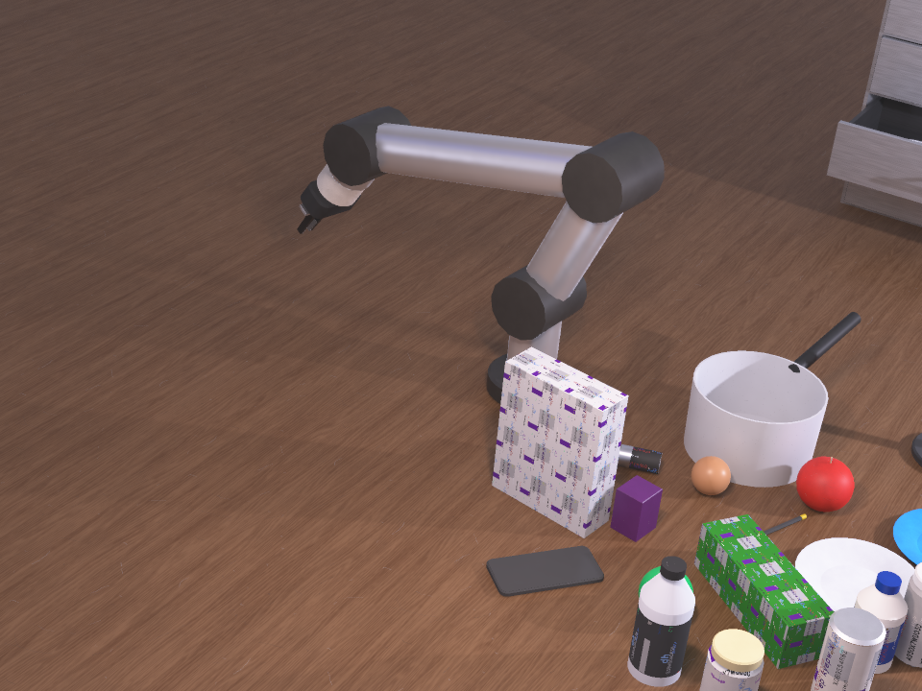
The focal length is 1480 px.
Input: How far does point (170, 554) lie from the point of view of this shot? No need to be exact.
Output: 2.0 m.
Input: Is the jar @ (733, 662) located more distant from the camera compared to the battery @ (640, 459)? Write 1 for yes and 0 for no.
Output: 0
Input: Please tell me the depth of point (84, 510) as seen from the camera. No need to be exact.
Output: 2.0 m.
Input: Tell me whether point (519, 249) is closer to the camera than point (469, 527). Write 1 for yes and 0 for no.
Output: 0
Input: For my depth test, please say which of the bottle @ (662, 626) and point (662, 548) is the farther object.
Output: Point (662, 548).
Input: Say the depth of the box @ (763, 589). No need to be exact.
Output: 1.9 m.
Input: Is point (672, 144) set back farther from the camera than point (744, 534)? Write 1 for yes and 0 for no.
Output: 1
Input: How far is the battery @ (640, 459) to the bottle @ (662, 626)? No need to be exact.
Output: 0.4 m.
